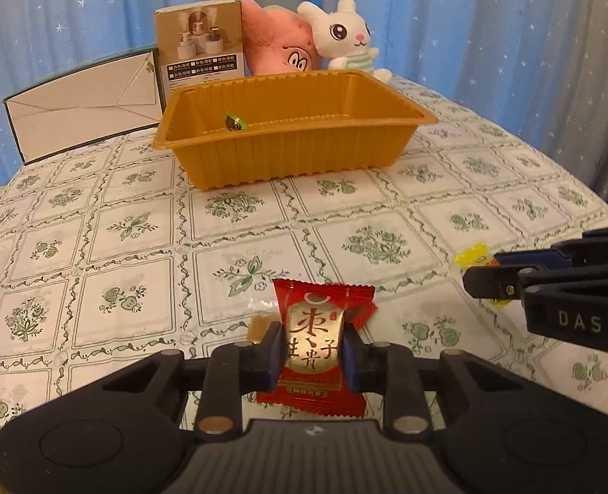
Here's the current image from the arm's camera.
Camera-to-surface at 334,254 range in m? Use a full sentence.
The surface at 334,254 lies at roughly 0.26 metres from the camera.
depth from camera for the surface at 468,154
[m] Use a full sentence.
The surface at 468,154 sits 0.39 metres from the camera.
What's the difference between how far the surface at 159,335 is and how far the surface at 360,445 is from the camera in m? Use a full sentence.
Taking the surface at 360,445 as the reference, the surface at 159,335 is farther away by 0.15 metres.
